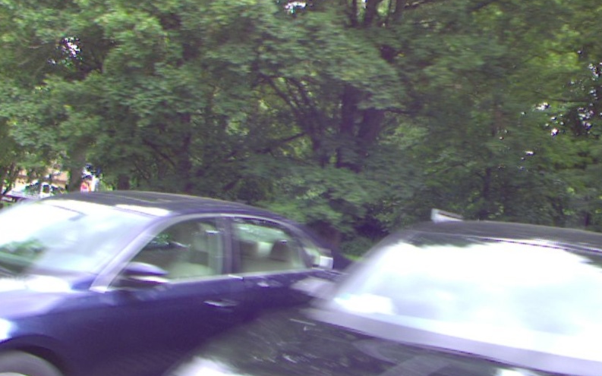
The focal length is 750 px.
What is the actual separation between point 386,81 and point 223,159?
7.09 metres

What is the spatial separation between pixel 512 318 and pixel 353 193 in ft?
36.2

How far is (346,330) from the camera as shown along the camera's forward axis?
9.78 feet

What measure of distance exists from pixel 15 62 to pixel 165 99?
274 inches

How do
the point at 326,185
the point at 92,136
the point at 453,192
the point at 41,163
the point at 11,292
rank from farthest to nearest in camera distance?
the point at 453,192 > the point at 92,136 > the point at 41,163 > the point at 326,185 > the point at 11,292

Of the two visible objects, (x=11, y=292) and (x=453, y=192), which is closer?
(x=11, y=292)

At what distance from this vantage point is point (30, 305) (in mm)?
3769

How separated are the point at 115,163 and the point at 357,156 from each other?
293 inches

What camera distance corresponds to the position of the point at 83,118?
17.0 meters

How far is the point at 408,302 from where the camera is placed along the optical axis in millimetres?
3928

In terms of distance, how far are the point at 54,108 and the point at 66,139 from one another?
76 cm

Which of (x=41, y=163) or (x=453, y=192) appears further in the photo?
(x=453, y=192)

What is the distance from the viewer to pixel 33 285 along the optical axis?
3851 millimetres

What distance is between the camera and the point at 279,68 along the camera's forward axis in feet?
44.1

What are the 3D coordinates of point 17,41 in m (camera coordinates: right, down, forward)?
(-6.67, -3.30, 18.36)

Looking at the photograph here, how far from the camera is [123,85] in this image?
14596mm

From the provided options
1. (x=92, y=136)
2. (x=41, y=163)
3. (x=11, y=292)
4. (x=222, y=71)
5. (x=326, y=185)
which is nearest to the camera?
(x=11, y=292)

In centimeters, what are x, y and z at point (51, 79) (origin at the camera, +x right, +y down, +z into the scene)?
(-558, -232, 1733)

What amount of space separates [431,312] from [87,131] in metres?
13.9

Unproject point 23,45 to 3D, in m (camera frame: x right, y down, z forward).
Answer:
(-6.40, -3.15, 17.94)

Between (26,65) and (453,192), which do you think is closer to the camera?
(26,65)

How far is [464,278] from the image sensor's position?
3.91 m

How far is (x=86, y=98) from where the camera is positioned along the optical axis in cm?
1777
